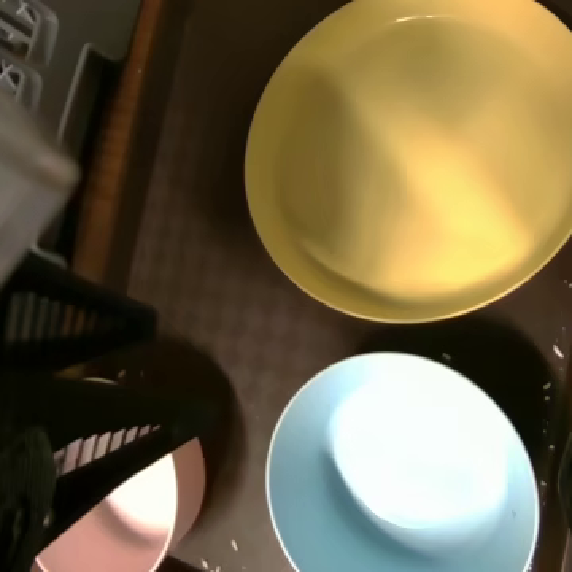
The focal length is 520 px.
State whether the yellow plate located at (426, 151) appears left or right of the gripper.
right
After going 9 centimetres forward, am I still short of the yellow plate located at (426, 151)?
yes
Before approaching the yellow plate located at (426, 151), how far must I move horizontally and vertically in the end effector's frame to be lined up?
6.7 centimetres to the right, 2.0 centimetres up
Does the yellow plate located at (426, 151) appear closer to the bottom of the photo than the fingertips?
no
